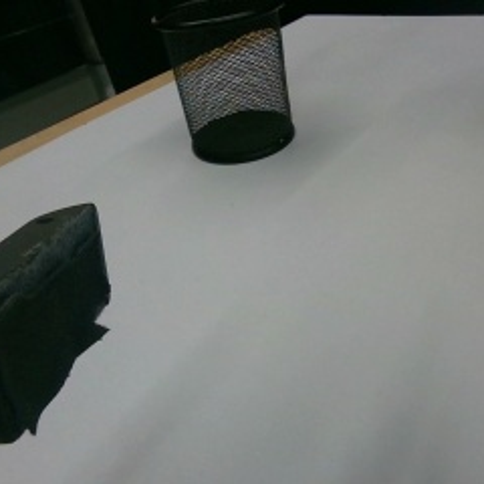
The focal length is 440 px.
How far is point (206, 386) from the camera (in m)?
0.18
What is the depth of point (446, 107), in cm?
35.2
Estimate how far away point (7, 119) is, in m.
1.55
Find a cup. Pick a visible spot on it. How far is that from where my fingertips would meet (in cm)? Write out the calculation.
Where the fingertips would meet: at (313, 249), depth ≈ 11.2 cm
Cup: at (236, 85), depth ≈ 29.4 cm
Ahead = object depth - fingertip depth = 29.4 - 11.2 = 18.2 cm
Right of the fingertips ≈ -3.5 cm
Down from the fingertips ≈ -10.7 cm
Straight-line distance = √(ahead² + right² + down²) = √(18.2² + (-3.5)² + (-10.7)²) = 21.4 cm
